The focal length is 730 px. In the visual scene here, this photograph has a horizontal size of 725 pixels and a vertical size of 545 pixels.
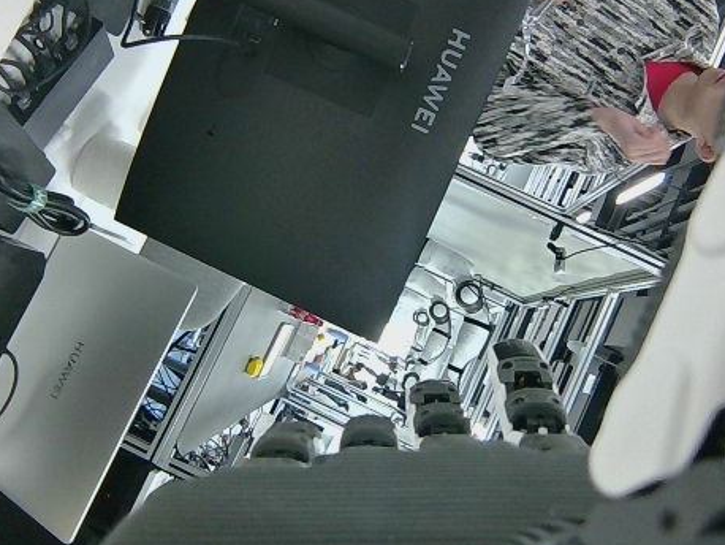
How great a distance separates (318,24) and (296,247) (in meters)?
0.221

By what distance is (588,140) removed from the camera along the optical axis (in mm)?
1437

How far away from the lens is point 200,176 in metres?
0.761

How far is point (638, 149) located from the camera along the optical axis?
4.493 ft

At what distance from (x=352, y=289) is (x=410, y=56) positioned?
23.9 centimetres

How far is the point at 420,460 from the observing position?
0.120 m

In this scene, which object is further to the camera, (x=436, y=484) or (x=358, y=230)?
(x=358, y=230)

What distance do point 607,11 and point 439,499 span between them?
56.76 inches

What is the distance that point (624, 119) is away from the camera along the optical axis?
4.484 ft

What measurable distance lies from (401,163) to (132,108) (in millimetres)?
423

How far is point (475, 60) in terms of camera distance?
709 millimetres

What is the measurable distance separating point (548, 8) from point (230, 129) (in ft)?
2.938

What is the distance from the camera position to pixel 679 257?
96mm

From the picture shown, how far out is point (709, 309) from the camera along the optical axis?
0.089 m

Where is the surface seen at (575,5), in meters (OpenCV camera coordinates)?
(0.411, -0.515, 1.388)

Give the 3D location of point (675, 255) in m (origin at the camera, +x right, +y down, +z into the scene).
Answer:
(0.042, -0.002, 0.097)

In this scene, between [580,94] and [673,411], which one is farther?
[580,94]

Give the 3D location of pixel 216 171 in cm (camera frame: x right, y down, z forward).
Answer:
(-15.1, -10.4, 75.6)

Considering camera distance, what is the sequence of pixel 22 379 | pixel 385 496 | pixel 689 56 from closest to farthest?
pixel 385 496
pixel 22 379
pixel 689 56

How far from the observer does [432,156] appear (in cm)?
72.0

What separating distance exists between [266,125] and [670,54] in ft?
3.125

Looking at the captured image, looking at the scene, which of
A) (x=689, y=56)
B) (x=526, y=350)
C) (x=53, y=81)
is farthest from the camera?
(x=689, y=56)

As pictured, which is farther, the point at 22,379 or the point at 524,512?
the point at 22,379
